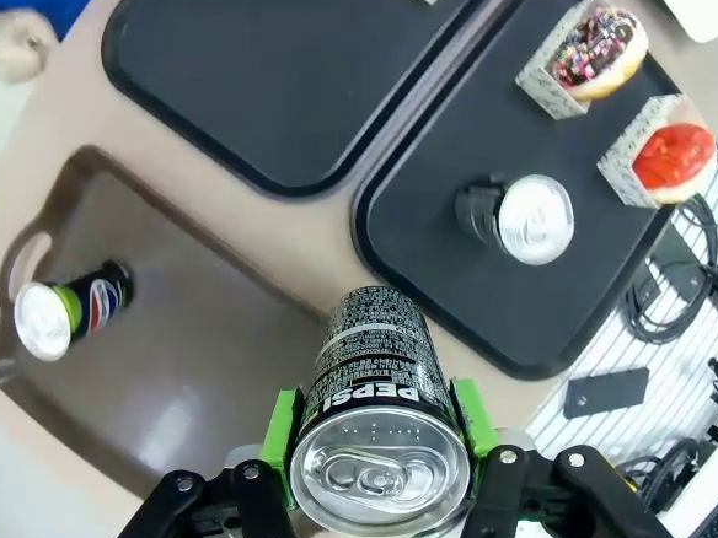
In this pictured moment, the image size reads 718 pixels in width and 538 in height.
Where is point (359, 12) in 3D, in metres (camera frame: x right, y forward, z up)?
(0.000, 0.328, 0.213)

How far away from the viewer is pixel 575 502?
8.7cm

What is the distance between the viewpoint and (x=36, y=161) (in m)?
0.333

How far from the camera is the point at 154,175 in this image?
13.61 inches

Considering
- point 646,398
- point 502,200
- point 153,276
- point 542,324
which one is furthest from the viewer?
point 646,398

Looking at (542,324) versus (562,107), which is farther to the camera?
(542,324)

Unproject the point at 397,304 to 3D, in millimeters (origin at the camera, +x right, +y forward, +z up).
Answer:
(16, 181, -14)

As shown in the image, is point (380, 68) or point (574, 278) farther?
point (574, 278)

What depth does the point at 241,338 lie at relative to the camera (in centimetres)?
37.8

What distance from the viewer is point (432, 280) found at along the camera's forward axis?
1.243 feet

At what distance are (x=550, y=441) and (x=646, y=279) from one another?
0.279 metres

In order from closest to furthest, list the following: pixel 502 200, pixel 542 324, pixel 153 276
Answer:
pixel 502 200 → pixel 153 276 → pixel 542 324

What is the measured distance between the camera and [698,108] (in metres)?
0.363

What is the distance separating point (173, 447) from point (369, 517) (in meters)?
0.363

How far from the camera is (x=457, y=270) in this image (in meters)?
0.379

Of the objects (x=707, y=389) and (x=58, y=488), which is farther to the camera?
(x=707, y=389)

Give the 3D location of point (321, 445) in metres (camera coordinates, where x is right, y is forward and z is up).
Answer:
(-0.009, 0.106, -0.044)

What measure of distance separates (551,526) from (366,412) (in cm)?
5.8

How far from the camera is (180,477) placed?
0.096 m

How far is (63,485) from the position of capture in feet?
1.334

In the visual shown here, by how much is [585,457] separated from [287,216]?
30.5cm

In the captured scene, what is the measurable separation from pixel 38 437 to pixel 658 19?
0.828 meters

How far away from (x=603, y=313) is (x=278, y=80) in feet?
1.208
